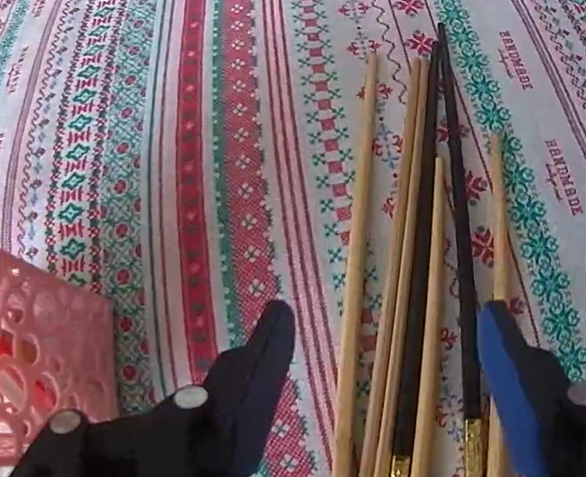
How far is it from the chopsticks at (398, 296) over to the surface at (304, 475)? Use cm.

8.2cm

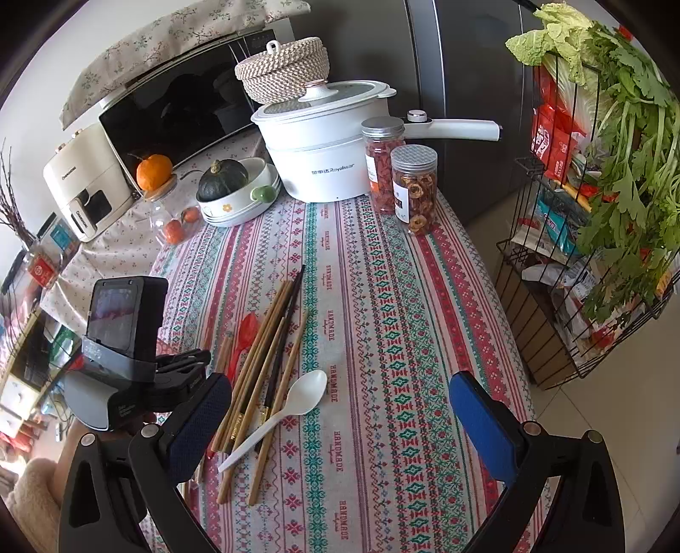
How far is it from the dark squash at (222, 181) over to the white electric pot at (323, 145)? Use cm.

19.6cm

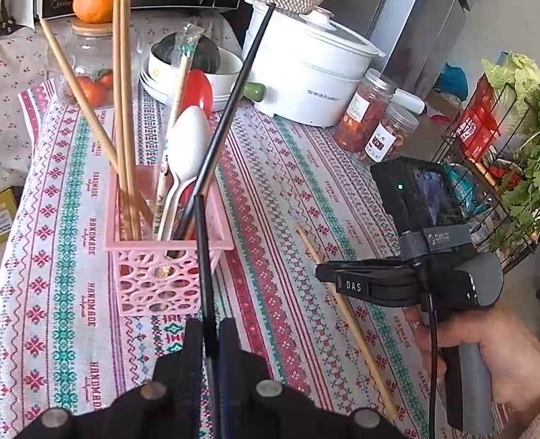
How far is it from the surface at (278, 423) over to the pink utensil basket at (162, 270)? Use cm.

15.3cm

